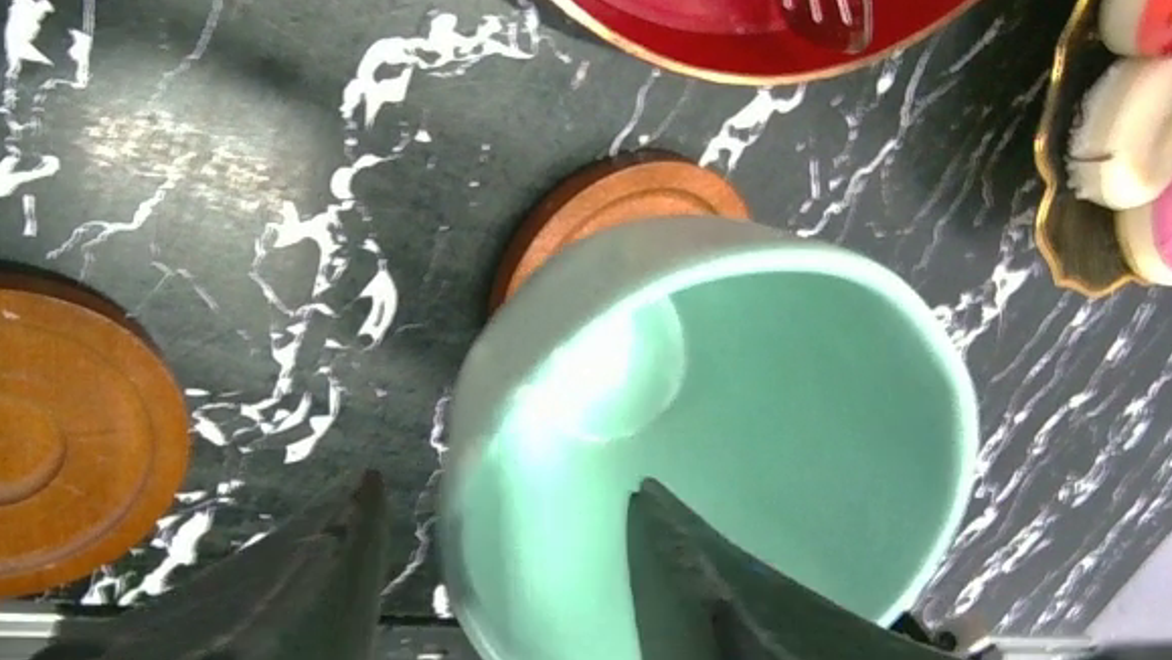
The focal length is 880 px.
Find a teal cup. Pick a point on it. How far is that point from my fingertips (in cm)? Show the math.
Where the fingertips would meet: at (500, 481), depth ≈ 14.9 cm
Teal cup: at (711, 357), depth ≈ 17.6 cm
Ahead = object depth - fingertip depth = 17.6 - 14.9 = 2.7 cm
Right of the fingertips ≈ 4.2 cm
Down from the fingertips ≈ -2.2 cm
Total distance = √(ahead² + right² + down²) = √(2.7² + 4.2² + (-2.2)²) = 5.5 cm
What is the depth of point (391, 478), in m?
0.338
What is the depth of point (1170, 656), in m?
0.035
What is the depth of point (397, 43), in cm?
25.1
